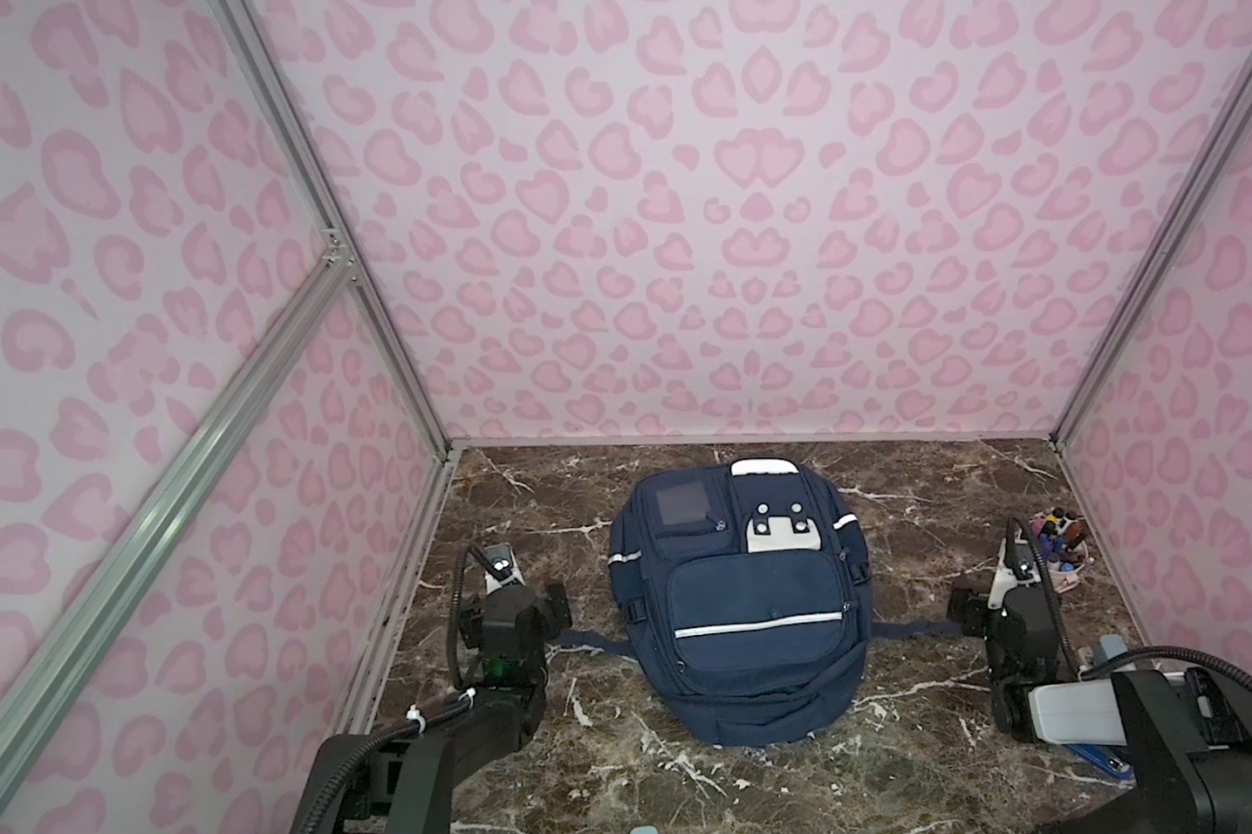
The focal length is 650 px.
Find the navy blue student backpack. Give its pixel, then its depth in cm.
(743, 586), 90.9 cm
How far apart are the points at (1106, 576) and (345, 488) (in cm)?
119.6
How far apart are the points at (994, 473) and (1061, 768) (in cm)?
52.0
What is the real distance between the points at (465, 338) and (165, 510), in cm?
55.4
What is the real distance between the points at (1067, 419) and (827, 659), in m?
0.71
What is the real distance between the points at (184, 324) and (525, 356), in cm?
49.1
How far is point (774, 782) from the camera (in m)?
0.84
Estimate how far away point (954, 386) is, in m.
1.18
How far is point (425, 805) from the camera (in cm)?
44.5
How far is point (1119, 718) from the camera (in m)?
0.52
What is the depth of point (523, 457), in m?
1.22
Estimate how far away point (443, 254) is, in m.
0.98
